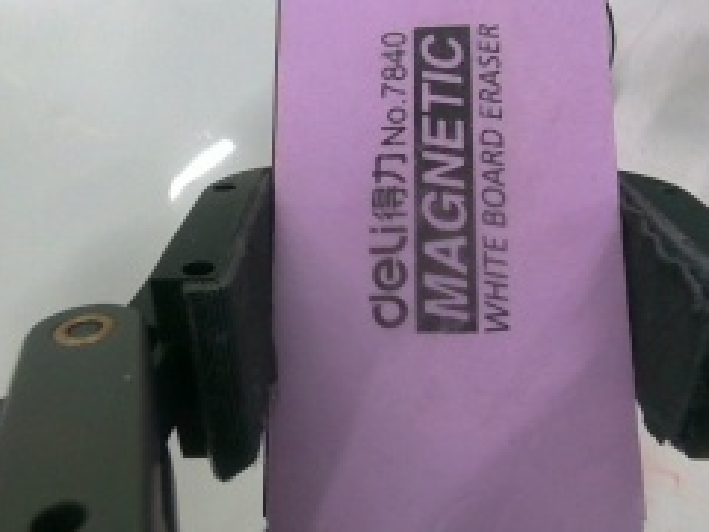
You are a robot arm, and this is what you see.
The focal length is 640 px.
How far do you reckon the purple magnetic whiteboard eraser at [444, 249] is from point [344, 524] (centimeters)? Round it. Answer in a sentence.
The vector from the purple magnetic whiteboard eraser at [444, 249] to point [344, 524] has a length of 5 cm.
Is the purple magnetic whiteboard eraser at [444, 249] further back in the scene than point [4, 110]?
No.
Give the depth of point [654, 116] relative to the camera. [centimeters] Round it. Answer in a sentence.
Relative to the camera, point [654, 116] sits at a depth of 34 cm.
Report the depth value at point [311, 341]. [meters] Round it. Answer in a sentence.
The range from the camera to point [311, 341] is 0.10 m.
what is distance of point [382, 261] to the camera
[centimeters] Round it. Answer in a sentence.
From where the picture was taken, point [382, 261] is about 10 cm away.
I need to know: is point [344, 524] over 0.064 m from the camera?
Yes.
